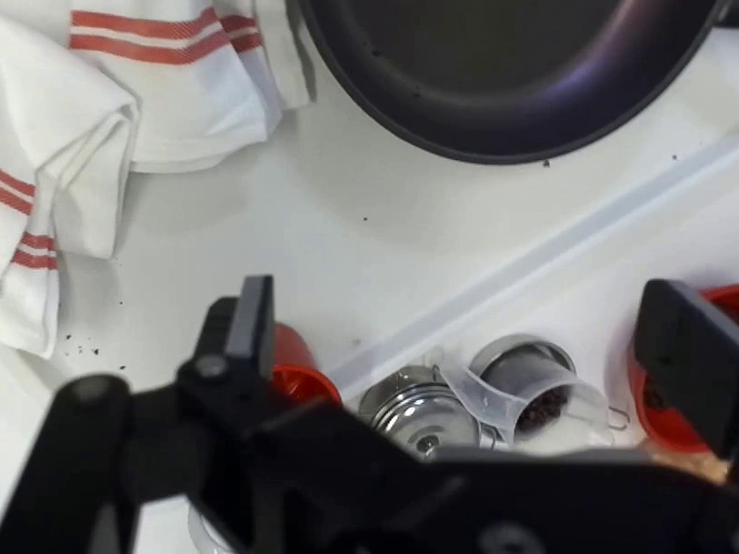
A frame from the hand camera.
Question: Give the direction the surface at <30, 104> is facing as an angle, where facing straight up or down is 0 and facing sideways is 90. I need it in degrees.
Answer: 27

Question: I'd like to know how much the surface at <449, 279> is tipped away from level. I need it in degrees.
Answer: 1

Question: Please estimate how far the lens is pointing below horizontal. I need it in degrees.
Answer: 62

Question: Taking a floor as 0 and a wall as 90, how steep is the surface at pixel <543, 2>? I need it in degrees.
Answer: 2

